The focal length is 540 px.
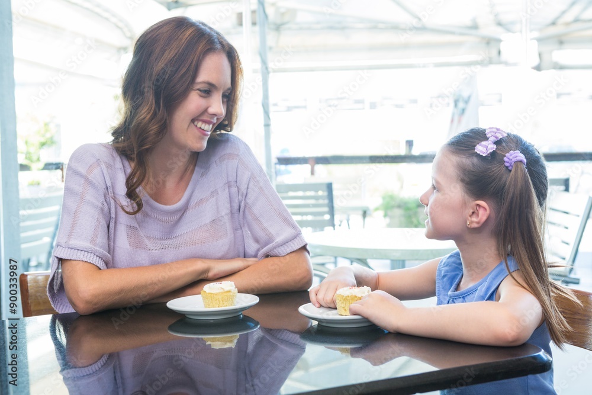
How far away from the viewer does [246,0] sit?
453 centimetres

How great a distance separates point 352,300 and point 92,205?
82cm

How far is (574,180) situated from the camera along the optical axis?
4684mm

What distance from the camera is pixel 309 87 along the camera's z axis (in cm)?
465

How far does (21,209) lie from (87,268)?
220 cm

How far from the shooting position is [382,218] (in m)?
4.78

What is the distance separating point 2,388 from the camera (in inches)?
33.0

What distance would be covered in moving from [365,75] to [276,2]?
99 centimetres

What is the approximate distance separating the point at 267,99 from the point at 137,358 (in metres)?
3.76

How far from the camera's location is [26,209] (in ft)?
10.9

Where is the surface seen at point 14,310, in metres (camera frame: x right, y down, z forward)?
(-1.49, 0.60, 2.87)

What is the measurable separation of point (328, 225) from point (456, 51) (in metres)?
1.83

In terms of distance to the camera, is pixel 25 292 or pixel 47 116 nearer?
pixel 25 292

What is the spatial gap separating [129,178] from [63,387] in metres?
0.87

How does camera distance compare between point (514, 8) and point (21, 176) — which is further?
point (514, 8)

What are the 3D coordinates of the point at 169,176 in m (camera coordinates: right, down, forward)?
(-0.42, -0.07, 1.79)

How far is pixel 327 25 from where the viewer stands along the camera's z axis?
468 cm

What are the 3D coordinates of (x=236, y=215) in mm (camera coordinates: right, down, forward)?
(-199, 61, 1817)

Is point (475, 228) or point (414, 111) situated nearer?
point (475, 228)

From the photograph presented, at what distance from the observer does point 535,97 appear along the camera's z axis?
458 cm

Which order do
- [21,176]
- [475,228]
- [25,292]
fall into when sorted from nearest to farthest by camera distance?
[475,228] < [25,292] < [21,176]

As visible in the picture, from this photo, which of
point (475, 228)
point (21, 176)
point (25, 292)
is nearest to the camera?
point (475, 228)

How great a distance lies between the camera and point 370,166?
471cm
